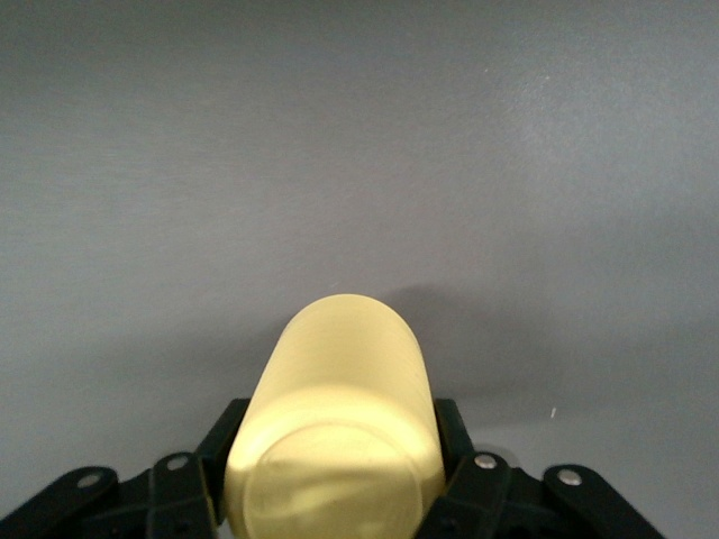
Query: What margin of depth does the spot at (466, 439) have over the yellow cup at pixel (337, 427)? (Unit: cm) Format: JSON
Result: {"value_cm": 2.4}
Query: camera to the spot at (109, 458) distance pls
(Unit: cm) Format: JSON
Result: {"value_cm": 25.6}
Query: Between the spot at (497, 440) and the yellow cup at pixel (337, 427), what's the distance? (Unit: cm) Format: JSON
Result: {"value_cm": 17.2}
Query: Where along the depth axis is the spot at (593, 412), counting from the camera? (Unit: cm) Format: JSON
Result: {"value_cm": 23.9}
Query: The spot at (2, 235) and the spot at (107, 511): which is further from the camera? Format: JSON
Result: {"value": "spot at (2, 235)"}
Query: How far does the camera sit from the spot at (497, 440)? (Unit: cm) Format: JSON
Result: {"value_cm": 24.3}
Query: Work out how far the spot at (112, 367) is from the camera's viewpoint. (Unit: cm) Format: JSON
Result: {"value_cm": 24.9}
Query: Distance from the spot at (107, 511) to the spot at (109, 458)? (Unit: cm) Format: JSON
Result: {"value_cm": 18.8}
